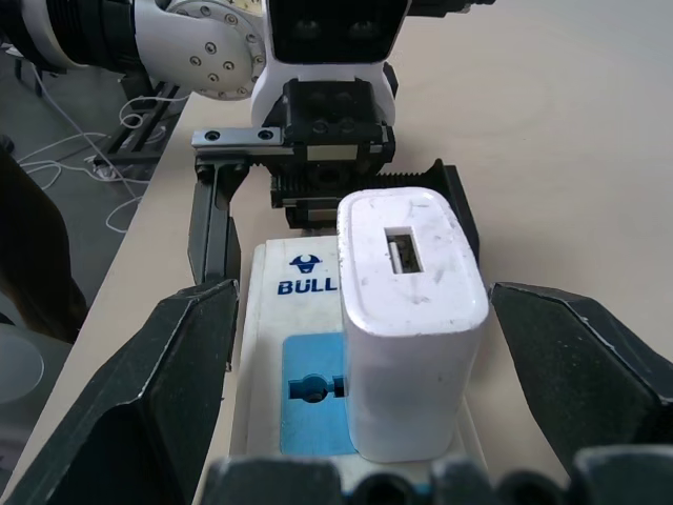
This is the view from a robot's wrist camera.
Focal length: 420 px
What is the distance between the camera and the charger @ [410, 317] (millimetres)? 77 mm, roughly.
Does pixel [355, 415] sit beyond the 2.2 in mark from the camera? yes
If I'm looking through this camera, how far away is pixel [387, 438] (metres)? That's 0.087 m.
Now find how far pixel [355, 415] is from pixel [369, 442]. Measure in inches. Around 0.3 in.
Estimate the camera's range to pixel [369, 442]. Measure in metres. The camera is 0.088 m from pixel [369, 442].
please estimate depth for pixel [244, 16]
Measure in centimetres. Pixel [244, 16] sits about 20.8 cm away.
